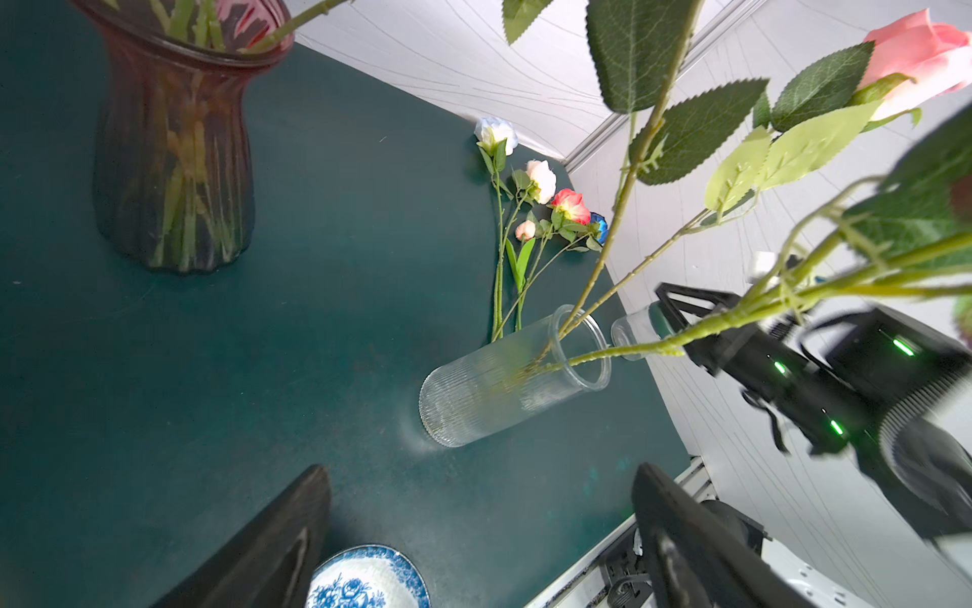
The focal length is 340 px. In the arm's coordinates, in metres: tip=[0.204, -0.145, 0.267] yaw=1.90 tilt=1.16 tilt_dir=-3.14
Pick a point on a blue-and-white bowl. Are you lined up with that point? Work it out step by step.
Blue-and-white bowl: pixel (369, 577)
Going straight down, the gripper lands at: (287, 515)
Error right in the image ≈ 0.067 m
Error up in the image ≈ -0.039 m
Image right, in the arm's axes = (cos(yaw), sin(yaw)) = (cos(1.90), sin(1.90)) = (-0.323, 0.946)
Image up, in the arm's axes = (-sin(yaw), cos(yaw)) = (-0.946, -0.323)
Move = error right · image right + error up · image up = 0.067 · (-0.323, 0.946) + (-0.039) · (-0.946, -0.323) = (0.015, 0.076) m
Target = tip + move = (0.204, -0.145) + (0.015, 0.076) = (0.219, -0.069) m
Distance to move = √(0.015² + 0.076²) = 0.077 m
Lined up (within 0.02 m)? 0.077 ≥ 0.02, so no
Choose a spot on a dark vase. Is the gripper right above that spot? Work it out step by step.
Dark vase: pixel (173, 174)
Going straight down, the gripper lands at: (287, 515)
Error right in the image ≈ -0.140 m
Error up in the image ≈ 0.177 m
Image right, in the arm's axes = (cos(yaw), sin(yaw)) = (cos(1.90), sin(1.90)) = (-0.323, 0.946)
Image up, in the arm's axes = (-sin(yaw), cos(yaw)) = (-0.946, -0.323)
Move = error right · image right + error up · image up = -0.140 · (-0.323, 0.946) + 0.177 · (-0.946, -0.323) = (-0.122, -0.190) m
Target = tip + move = (0.204, -0.145) + (-0.122, -0.190) = (0.082, -0.335) m
Distance to move = √((-0.122)² + (-0.190)²) = 0.226 m
Lined up (within 0.02 m)? 0.226 ≥ 0.02, so no
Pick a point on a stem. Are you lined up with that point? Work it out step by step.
Stem: pixel (275, 41)
Going straight down, the gripper lands at: (287, 515)
Error right in the image ≈ -0.105 m
Error up in the image ≈ 0.204 m
Image right, in the arm's axes = (cos(yaw), sin(yaw)) = (cos(1.90), sin(1.90)) = (-0.323, 0.946)
Image up, in the arm's axes = (-sin(yaw), cos(yaw)) = (-0.946, -0.323)
Move = error right · image right + error up · image up = -0.105 · (-0.323, 0.946) + 0.204 · (-0.946, -0.323) = (-0.159, -0.165) m
Target = tip + move = (0.204, -0.145) + (-0.159, -0.165) = (0.045, -0.310) m
Distance to move = √((-0.159)² + (-0.165)²) = 0.229 m
Lined up (within 0.02 m)? 0.229 ≥ 0.02, so no
